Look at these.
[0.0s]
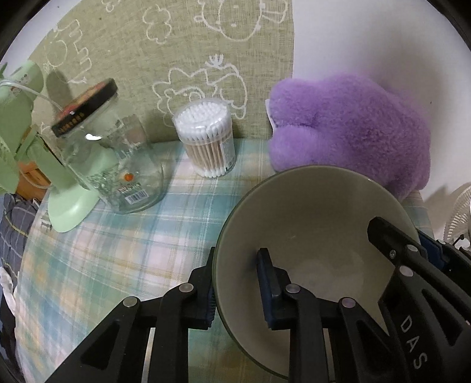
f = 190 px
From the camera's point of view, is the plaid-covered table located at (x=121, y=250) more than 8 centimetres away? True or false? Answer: true
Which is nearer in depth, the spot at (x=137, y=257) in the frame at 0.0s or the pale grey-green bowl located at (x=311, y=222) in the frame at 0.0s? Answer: the pale grey-green bowl located at (x=311, y=222) in the frame at 0.0s
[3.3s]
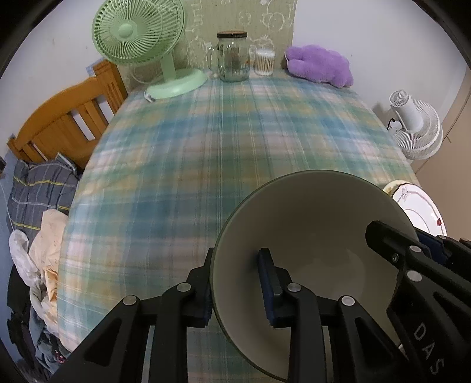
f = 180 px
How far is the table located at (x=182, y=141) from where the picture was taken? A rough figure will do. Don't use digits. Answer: twenty-eight centimetres
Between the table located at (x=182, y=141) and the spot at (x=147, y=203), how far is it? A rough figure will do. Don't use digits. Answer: twelve centimetres
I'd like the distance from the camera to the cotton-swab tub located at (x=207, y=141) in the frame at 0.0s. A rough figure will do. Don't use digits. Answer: seventeen centimetres
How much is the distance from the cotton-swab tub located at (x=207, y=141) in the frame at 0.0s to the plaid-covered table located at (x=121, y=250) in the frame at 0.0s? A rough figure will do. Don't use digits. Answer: fifteen centimetres
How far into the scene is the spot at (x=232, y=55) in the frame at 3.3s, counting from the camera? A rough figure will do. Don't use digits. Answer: thirty-two centimetres
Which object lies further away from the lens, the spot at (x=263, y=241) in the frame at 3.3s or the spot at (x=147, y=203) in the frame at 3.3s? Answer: the spot at (x=147, y=203) in the frame at 3.3s
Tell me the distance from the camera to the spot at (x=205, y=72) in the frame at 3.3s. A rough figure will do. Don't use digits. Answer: forty-three centimetres
